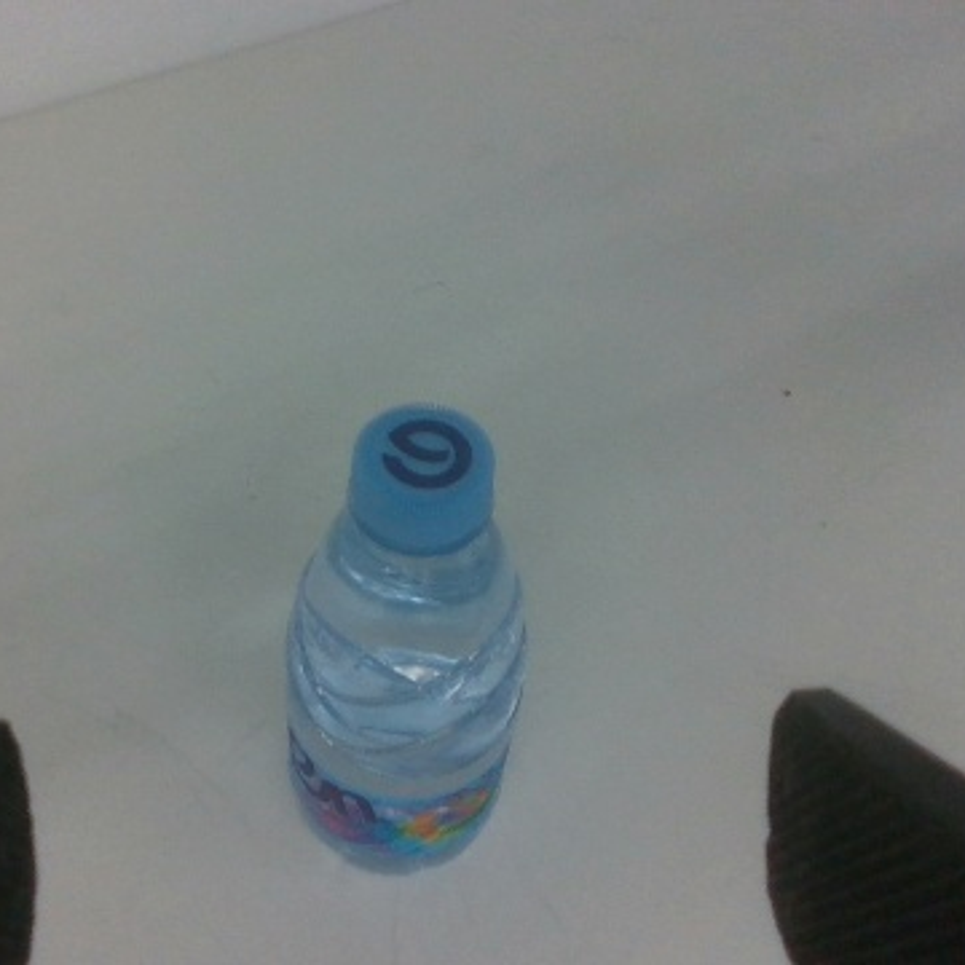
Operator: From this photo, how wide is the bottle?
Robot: The bottle: about 64 millimeters.
